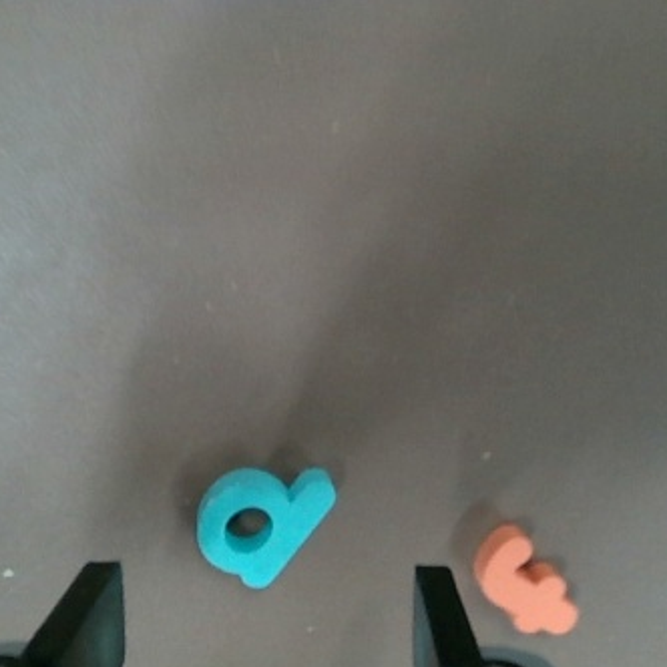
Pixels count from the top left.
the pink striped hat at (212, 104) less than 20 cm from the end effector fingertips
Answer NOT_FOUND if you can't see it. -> NOT_FOUND
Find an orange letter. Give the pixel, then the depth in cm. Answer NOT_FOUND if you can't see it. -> (525, 575), 20 cm
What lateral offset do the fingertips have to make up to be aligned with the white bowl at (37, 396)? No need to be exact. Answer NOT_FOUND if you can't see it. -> NOT_FOUND
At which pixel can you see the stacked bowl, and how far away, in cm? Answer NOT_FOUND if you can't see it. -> NOT_FOUND
